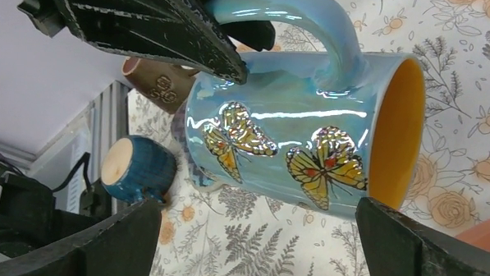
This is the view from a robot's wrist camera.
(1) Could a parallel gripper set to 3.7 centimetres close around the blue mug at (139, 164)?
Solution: No.
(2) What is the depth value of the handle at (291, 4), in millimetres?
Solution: 130 millimetres.
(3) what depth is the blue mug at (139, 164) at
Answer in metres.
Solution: 0.419 metres.
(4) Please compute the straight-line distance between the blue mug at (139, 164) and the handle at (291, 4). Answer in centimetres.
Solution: 33.3 centimetres.
